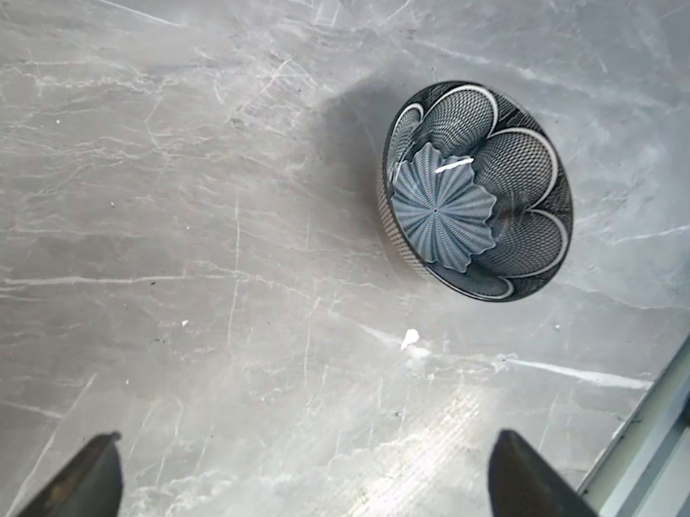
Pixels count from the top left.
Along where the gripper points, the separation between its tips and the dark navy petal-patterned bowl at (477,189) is 20.9 cm.
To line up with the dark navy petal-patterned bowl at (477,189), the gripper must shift right.
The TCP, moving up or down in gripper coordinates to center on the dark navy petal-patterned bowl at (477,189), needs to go 5.1 cm down.
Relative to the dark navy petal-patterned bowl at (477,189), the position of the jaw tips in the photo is lower.
